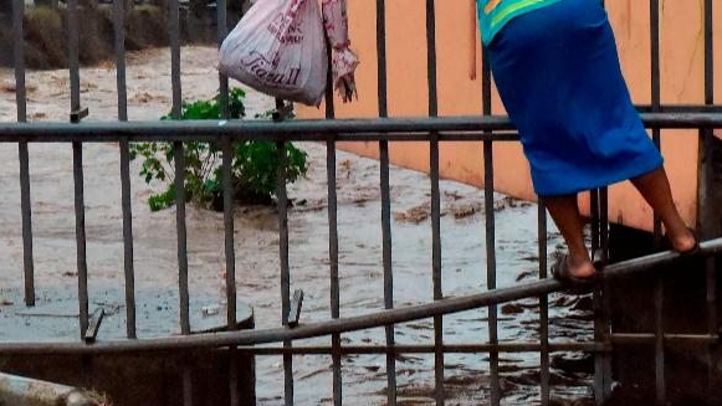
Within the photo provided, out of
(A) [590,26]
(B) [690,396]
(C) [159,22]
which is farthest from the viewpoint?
(C) [159,22]

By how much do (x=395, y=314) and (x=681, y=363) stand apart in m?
2.94

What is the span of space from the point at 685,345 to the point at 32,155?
9.86m

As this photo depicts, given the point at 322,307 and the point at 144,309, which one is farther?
the point at 322,307

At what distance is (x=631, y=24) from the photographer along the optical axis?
393 inches

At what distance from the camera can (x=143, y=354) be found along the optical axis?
5955mm

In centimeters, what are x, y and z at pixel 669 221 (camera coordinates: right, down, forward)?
(97, 6, 551)

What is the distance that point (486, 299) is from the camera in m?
5.67

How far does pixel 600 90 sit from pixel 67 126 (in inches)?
70.1

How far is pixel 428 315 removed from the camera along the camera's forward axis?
18.8 ft

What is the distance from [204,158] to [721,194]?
667cm

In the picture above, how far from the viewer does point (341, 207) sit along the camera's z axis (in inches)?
492

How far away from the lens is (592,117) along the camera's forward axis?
528 centimetres

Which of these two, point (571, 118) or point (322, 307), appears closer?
point (571, 118)

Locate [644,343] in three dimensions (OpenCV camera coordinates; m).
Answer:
(0.95, 0.47, 5.83)

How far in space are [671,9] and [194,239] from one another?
387cm

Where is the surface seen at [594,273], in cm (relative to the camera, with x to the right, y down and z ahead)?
(75, 23, 556)

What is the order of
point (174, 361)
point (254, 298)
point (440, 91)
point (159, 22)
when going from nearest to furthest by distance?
point (174, 361) < point (254, 298) < point (440, 91) < point (159, 22)

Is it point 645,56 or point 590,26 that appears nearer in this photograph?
point 590,26

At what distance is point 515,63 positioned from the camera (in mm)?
5262

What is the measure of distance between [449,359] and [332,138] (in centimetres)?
274

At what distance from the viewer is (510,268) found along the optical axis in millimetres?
10193

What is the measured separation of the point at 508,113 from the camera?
5.44 m
